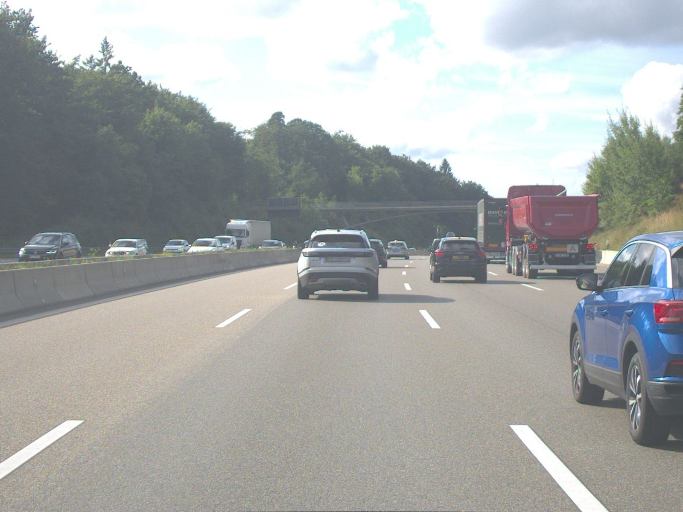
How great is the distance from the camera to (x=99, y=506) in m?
8.27

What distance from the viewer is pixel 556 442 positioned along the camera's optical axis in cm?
1074

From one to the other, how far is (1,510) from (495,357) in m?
10.6

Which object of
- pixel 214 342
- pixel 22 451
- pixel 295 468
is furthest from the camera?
pixel 214 342

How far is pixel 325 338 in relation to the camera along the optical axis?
70.3ft

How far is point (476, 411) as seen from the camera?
12.7 meters

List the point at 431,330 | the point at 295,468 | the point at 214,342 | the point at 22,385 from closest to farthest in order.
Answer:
the point at 295,468, the point at 22,385, the point at 214,342, the point at 431,330

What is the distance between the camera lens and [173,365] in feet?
55.6

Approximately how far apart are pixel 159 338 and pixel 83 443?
10.4m

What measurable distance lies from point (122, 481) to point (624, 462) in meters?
3.38

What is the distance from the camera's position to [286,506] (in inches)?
328

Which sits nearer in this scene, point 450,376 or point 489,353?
point 450,376

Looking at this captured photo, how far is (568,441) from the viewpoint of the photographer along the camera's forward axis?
10.9 m

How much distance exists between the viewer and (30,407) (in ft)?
42.3

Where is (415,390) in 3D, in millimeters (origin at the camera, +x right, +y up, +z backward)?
(725, -1314, -14374)

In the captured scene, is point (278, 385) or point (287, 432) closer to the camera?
point (287, 432)

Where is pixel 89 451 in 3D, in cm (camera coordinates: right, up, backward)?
(-175, -135, -1019)

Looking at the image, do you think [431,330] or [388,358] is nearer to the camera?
[388,358]

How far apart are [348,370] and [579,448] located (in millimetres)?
6071

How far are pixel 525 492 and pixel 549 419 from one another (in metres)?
3.50

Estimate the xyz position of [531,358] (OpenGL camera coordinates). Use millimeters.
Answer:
(2336, -1255, -18006)

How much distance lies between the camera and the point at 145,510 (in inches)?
320

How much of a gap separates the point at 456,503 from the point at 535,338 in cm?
1335
